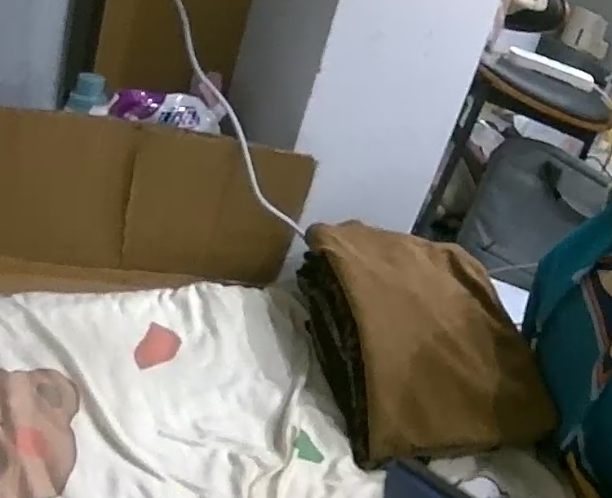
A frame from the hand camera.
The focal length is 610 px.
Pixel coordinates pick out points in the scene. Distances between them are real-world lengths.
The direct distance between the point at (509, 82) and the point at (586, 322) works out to 0.48m.
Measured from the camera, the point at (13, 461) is 0.49m away.
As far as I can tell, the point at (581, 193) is 1.12m from the camera.
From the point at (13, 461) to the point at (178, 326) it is 0.29m.
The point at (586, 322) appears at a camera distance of 0.67m.
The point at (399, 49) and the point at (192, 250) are 0.40m apart.
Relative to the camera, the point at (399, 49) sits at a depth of 0.77m.
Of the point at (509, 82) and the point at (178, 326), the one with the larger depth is the point at (509, 82).
